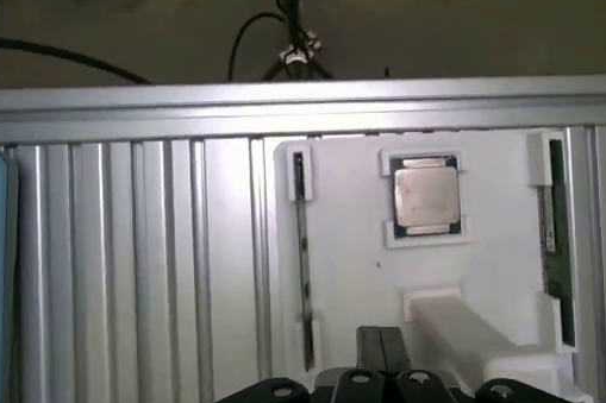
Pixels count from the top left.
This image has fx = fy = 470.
Prompt: Can I get the width of the square silver-capped processor?
Response: 0.043 meters

